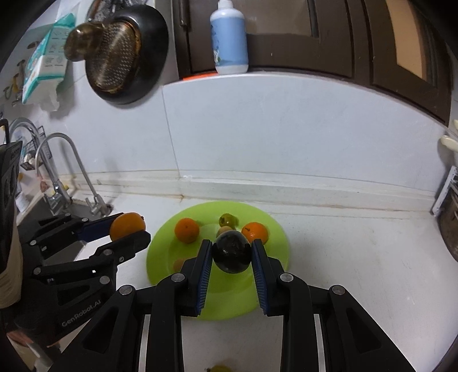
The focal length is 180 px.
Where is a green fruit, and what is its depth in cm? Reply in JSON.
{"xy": [226, 220], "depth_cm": 28.9}
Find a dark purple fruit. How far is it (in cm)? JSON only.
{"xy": [231, 249], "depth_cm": 10.8}
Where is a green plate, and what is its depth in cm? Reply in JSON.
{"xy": [231, 293], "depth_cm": 20.6}
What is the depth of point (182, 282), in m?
0.07
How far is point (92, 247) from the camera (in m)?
0.28
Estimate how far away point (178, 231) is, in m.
0.27
